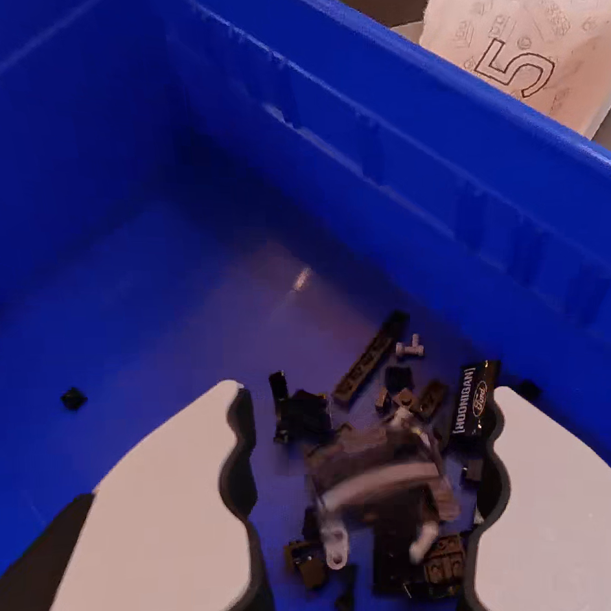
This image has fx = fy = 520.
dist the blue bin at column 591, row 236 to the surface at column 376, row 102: 8.3 centimeters
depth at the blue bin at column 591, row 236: 14.1 centimeters
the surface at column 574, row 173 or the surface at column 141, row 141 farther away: the surface at column 141, row 141
